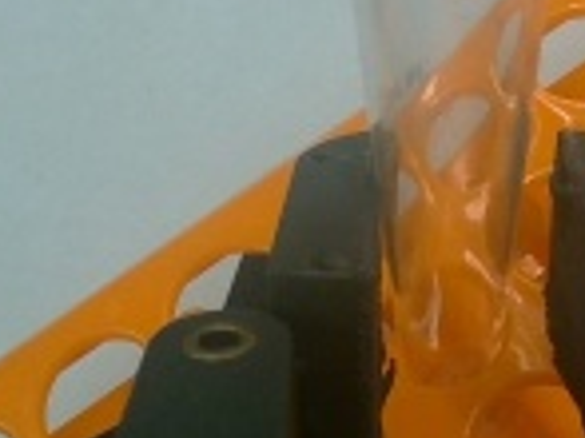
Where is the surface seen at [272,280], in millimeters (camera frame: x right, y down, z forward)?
(-2, 6, 79)

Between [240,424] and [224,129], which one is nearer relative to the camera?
[240,424]

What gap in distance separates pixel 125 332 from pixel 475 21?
83mm

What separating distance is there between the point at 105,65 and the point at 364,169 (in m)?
0.159

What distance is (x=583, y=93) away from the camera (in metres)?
0.130

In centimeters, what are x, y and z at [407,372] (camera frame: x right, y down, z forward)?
(1.4, 1.8, 10.0)

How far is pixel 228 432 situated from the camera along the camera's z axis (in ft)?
0.210

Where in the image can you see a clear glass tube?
[451,77]

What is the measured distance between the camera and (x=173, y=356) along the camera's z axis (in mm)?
74

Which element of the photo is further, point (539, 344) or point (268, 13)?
point (268, 13)

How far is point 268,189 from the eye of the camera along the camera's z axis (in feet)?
0.457

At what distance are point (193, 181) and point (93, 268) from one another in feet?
0.099

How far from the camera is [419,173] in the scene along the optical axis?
0.082 metres

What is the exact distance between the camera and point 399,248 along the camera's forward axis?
9.0 centimetres

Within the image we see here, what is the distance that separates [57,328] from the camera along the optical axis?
0.452 ft

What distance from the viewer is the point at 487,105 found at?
0.249 feet

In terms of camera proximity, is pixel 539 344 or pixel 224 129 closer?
pixel 539 344
